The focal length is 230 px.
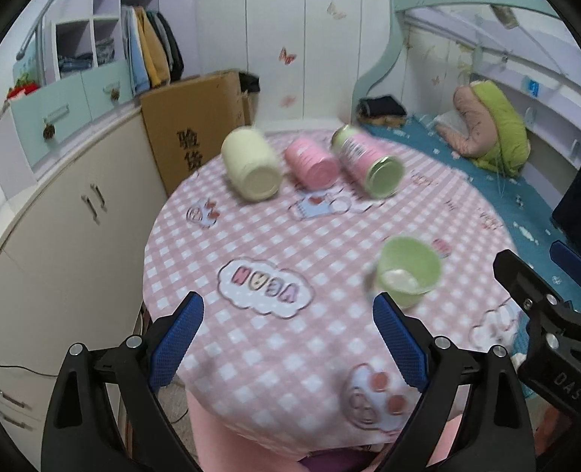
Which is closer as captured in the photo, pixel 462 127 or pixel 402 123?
pixel 462 127

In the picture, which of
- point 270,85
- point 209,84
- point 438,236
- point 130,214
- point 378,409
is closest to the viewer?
point 378,409

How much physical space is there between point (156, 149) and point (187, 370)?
1.133m

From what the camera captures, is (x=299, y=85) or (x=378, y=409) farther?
(x=299, y=85)

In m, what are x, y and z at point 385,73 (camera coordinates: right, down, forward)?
(0.718, -1.212, 1.299)

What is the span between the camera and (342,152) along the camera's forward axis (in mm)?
343

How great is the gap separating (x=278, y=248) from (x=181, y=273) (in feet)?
0.370

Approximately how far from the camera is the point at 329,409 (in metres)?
0.137

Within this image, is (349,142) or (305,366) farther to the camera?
(349,142)

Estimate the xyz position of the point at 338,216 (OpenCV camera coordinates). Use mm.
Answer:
(62, -25, 293)

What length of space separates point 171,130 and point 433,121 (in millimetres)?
1733

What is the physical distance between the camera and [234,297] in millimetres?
213

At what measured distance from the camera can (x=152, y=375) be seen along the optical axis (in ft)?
0.185

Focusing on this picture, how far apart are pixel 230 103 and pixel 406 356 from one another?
105.8 centimetres

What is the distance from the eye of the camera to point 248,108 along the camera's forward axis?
1.212 metres

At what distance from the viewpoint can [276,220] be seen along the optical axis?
291mm

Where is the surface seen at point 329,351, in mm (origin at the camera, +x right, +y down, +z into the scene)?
(32, 96, 173)

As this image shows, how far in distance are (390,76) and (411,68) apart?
0.207 m

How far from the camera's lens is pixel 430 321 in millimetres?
182

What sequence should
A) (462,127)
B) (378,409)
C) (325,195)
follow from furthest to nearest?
(462,127) > (325,195) > (378,409)

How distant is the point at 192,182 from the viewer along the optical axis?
37.1 centimetres

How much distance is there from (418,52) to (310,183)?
184.9cm

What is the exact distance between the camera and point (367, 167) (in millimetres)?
286
